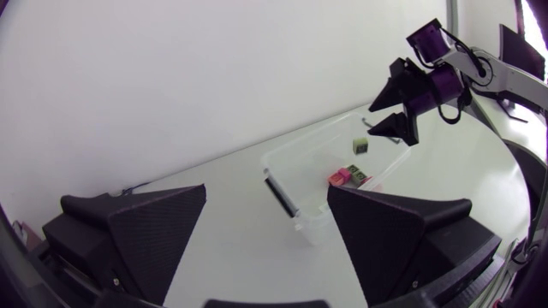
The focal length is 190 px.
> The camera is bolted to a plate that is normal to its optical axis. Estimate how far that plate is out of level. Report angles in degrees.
50 degrees
